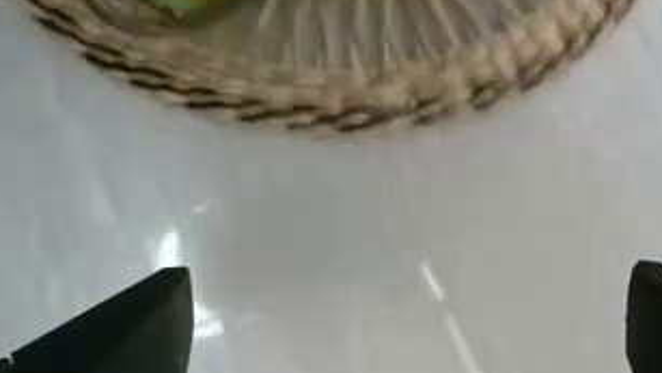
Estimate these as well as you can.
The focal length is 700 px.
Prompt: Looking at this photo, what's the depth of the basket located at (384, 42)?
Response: About 13 in from the camera.

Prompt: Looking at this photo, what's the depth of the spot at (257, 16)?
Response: About 12 in from the camera.

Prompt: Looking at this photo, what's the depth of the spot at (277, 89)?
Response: About 12 in from the camera.

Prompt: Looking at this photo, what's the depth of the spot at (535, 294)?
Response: About 12 in from the camera.

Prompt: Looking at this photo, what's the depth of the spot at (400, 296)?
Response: About 12 in from the camera.

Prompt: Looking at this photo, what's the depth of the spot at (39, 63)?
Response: About 12 in from the camera.

